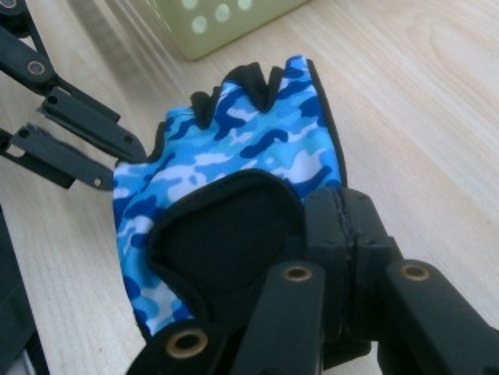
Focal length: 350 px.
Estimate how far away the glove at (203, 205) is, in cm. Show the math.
Physical size ≈ 6.8 cm
Edge pixels: (115, 223), (344, 177)
Size in the image = √((344 - 115)² + (223 - 177)²) = 234 px
Depth = focal length · physical size / size in the image = 350 · 6.8 / 234 = 10.2 cm
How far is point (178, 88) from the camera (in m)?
0.20
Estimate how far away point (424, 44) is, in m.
0.20
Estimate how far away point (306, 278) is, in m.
0.07
